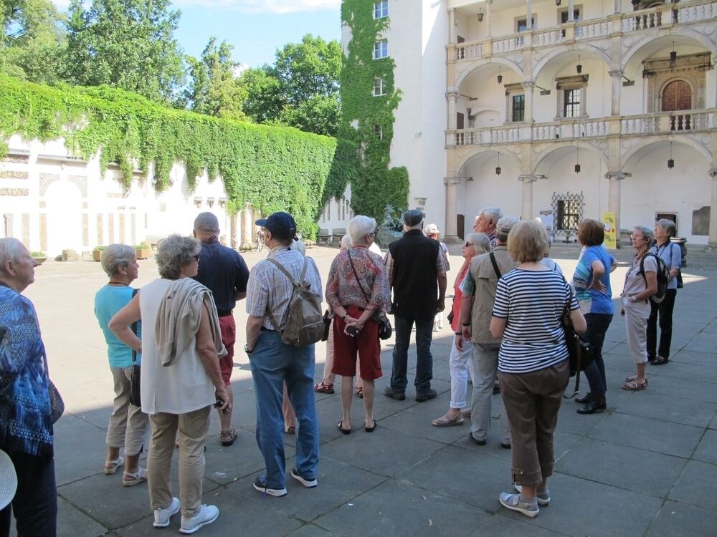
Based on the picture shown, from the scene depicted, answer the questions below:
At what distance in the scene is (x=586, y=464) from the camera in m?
4.42

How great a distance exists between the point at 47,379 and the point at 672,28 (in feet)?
101

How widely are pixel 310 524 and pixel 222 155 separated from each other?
25.5m

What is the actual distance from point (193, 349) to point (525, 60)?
3128 cm

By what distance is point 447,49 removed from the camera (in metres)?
33.8

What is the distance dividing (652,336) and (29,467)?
7.07 m

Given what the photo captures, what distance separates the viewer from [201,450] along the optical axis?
11.3 feet

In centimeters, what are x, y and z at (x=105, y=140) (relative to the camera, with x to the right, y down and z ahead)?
(-946, -479, 2314)

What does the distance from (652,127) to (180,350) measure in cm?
2915

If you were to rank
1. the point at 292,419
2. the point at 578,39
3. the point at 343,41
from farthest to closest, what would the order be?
the point at 343,41
the point at 578,39
the point at 292,419

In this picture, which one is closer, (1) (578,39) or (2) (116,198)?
(2) (116,198)

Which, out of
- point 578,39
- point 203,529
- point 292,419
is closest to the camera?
point 203,529

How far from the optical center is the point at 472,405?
191 inches

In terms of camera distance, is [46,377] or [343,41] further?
[343,41]

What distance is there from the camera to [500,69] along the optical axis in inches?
1319

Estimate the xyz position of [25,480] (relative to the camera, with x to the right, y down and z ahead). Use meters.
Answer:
(-1.41, 0.89, 2.61)

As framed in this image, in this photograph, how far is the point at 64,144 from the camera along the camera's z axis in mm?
21938

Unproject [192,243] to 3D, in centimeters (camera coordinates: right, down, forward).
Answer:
(-92, -14, 344)

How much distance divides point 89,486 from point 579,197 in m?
31.3

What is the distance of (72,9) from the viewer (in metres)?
39.8

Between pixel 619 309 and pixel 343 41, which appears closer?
pixel 619 309

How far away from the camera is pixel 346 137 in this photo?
3553 cm

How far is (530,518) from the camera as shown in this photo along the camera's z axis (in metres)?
3.63
